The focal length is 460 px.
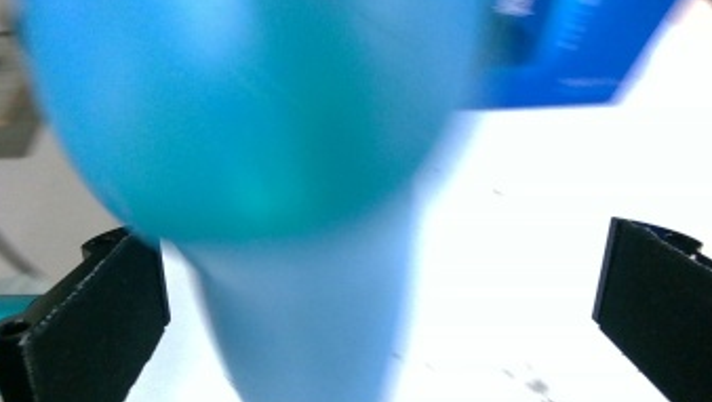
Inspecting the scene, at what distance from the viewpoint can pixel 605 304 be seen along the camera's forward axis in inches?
3.52

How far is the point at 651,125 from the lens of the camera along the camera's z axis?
386 mm

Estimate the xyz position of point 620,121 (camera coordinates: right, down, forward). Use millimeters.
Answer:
(216, -66, 388)

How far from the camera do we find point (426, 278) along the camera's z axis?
290mm

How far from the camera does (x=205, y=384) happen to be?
0.243 m

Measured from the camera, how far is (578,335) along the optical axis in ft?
0.889

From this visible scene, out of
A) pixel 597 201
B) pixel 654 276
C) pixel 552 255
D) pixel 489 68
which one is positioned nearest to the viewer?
pixel 654 276

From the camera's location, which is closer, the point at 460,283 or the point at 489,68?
the point at 460,283

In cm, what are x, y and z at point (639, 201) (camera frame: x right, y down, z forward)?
(20.1, 0.0, 33.7)

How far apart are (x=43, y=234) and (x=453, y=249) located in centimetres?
47.1

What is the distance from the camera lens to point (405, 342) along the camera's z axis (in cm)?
26.4

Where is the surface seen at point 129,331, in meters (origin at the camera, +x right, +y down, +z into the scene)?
(-0.043, 0.025, 0.083)

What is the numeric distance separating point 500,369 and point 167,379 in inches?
7.25

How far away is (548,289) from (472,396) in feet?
0.284

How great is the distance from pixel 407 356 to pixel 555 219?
146 mm

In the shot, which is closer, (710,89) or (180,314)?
(180,314)

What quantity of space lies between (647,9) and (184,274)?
14.14 inches

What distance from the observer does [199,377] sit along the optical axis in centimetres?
24.5

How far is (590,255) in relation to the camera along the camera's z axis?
30.6 cm

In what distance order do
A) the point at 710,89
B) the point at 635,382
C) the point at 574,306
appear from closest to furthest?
the point at 635,382 < the point at 574,306 < the point at 710,89

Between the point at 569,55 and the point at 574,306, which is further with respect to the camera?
the point at 569,55

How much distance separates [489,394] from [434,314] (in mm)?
52

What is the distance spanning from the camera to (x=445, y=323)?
0.273 meters
